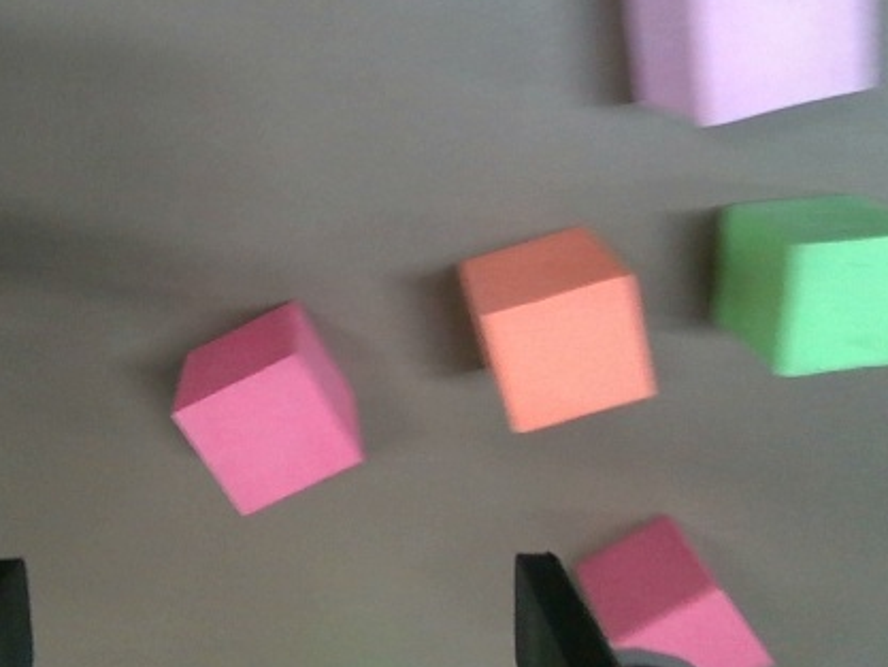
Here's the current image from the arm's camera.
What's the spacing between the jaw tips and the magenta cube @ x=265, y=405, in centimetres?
around 17.5 centimetres
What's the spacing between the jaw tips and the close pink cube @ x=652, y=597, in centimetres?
around 30.8 centimetres
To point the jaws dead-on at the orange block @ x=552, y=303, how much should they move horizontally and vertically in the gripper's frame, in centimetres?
right: 10.2 centimetres; up: 2.5 centimetres
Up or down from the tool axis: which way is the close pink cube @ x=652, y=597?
down
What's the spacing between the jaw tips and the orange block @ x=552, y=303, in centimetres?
around 19.8 centimetres
